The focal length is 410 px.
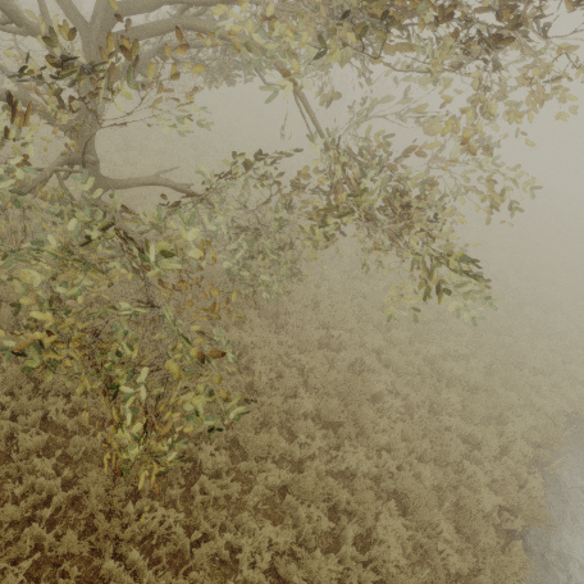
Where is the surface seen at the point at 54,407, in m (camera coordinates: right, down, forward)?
(-3.81, 1.85, 6.20)

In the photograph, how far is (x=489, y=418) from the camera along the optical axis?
1103 cm

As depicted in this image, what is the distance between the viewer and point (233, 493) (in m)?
6.63

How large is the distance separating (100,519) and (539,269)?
2161 cm

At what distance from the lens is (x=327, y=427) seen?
8693 millimetres

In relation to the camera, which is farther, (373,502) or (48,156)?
(48,156)

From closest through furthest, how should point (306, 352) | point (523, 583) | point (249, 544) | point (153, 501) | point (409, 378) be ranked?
point (153, 501) < point (249, 544) < point (523, 583) < point (306, 352) < point (409, 378)

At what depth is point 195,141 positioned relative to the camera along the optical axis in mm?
17431

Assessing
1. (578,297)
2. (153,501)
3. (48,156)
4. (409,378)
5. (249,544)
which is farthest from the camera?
(578,297)

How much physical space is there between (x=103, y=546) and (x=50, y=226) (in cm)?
436

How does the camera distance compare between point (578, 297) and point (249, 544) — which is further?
point (578, 297)

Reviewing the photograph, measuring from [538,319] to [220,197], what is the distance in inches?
589

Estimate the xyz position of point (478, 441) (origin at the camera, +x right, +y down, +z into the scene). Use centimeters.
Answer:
(425, 346, 1005)

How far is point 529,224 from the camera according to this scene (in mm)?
28081

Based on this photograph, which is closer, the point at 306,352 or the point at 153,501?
the point at 153,501

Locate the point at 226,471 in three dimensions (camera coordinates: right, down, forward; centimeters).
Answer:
(-117, 310, 700)

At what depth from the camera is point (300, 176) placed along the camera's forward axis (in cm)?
583

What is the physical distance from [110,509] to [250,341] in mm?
4053

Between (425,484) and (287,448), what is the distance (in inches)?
110

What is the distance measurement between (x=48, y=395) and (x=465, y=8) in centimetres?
755

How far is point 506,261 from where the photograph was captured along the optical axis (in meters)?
20.4

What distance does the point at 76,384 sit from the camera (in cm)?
649

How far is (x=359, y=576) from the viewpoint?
6.45 metres
